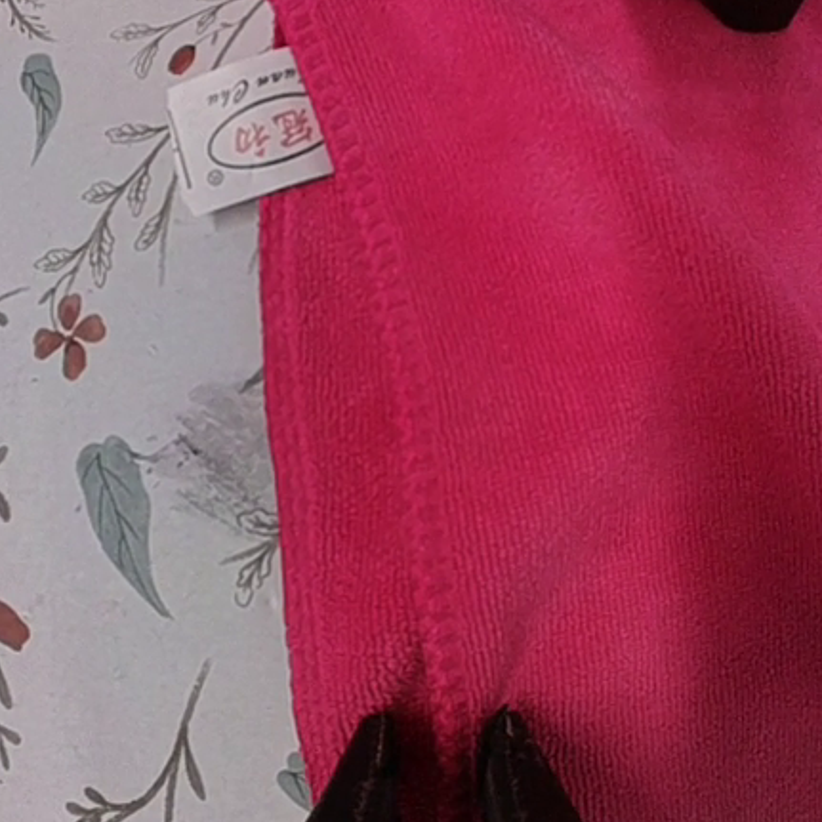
Operator: Poking the white tag at 246,132 so it moves toward the image's vertical centre line: left or right side?
Robot: left
Operator: If you pull the pink towel at 637,437 toward the centre of the photo, on which side of it are you, right or left?
Robot: left
